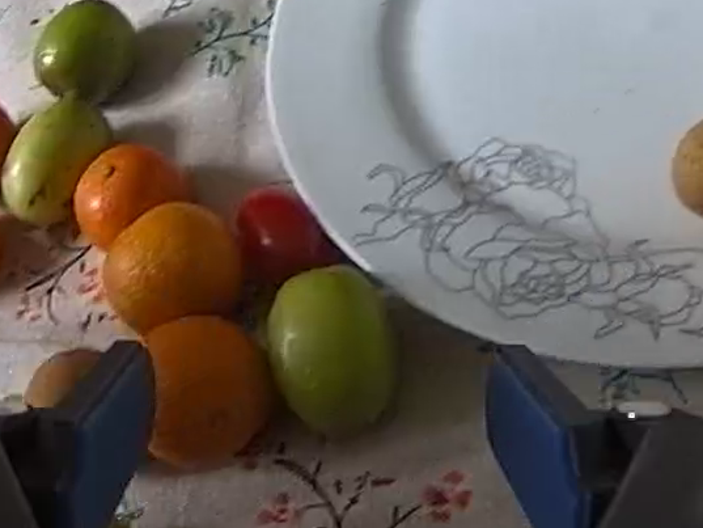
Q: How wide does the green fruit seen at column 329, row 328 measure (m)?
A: 0.026
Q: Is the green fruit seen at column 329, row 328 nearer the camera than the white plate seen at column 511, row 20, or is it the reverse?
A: green fruit
